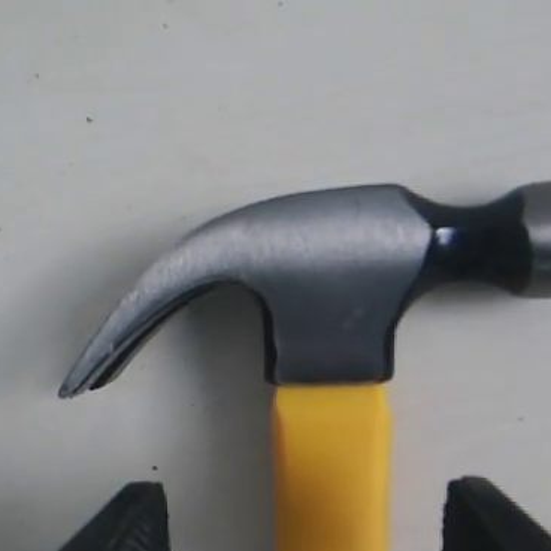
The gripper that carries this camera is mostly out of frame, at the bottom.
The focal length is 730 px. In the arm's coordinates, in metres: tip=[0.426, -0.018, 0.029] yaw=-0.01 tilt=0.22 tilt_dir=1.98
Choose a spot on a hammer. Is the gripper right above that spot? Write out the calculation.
Hammer: at (330, 388)
Going straight down, the gripper lands at: (318, 472)
Offset right in the image ≈ 0.002 m
Offset up in the image ≈ 0.017 m
Image right, in the arm's axes = (cos(yaw), sin(yaw)) = (cos(-0.01), sin(-0.01)) = (1.000, -0.010)
Image up, in the arm's axes = (-sin(yaw), cos(yaw)) = (0.010, 1.000)
Move = offset right · image right + offset up · image up = 0.002 · (1.000, -0.010) + 0.017 · (0.010, 1.000) = (0.002, 0.017) m
Target = tip + move = (0.426, -0.018) + (0.002, 0.017) = (0.428, -0.001) m
Length of the move = √(0.002² + 0.017²) = 0.017 m
Lined up (within 0.02 m)? 0.017 < 0.02, so yes
